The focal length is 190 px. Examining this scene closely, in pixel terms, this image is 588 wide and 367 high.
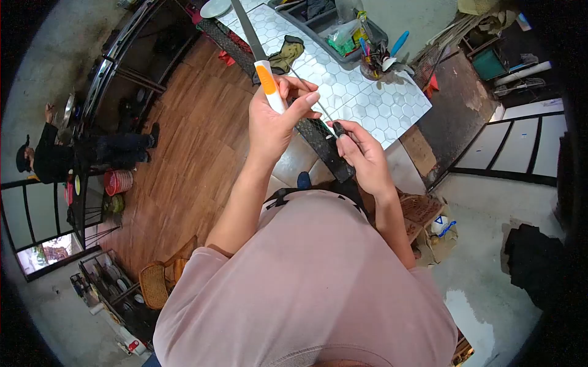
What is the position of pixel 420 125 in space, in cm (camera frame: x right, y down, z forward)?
(113.0, -45.6, 122.1)

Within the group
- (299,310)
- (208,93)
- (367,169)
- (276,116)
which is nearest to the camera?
(299,310)

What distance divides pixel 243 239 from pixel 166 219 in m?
1.745

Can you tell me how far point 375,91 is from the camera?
649 mm

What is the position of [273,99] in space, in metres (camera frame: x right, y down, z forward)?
(-0.015, -0.106, 0.231)

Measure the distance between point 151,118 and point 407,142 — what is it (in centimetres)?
239.3

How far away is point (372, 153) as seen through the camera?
26.8 cm

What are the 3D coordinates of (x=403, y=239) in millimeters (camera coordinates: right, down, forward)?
(240, 119, 312)

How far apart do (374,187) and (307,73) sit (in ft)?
2.033

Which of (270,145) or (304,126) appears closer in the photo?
(270,145)

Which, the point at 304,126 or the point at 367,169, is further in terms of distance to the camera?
the point at 304,126

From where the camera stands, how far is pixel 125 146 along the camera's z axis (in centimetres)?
147.3

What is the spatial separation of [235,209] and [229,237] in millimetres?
68

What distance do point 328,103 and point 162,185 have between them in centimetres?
169.1

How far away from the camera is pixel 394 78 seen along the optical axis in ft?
2.047

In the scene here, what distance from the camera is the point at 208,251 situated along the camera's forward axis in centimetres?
30.8

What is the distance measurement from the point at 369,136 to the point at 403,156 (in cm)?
129.1

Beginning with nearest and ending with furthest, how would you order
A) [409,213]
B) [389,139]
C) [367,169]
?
[367,169]
[389,139]
[409,213]

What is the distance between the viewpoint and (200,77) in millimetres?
1476

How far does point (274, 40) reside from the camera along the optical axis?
0.686 meters

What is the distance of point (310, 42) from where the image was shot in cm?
66.3

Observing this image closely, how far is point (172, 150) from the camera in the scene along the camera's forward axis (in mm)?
1562
